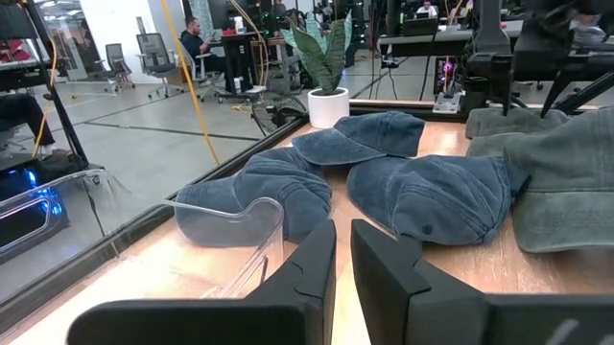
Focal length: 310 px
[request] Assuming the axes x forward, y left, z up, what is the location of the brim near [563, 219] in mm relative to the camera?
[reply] (294, -243, -42)
